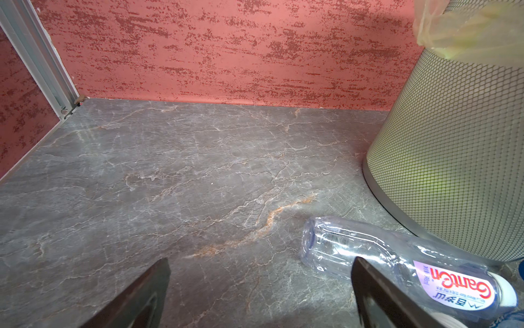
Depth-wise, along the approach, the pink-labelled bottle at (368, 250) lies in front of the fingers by 5 centimeters.
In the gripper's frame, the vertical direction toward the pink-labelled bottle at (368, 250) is down.
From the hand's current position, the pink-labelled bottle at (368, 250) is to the right.
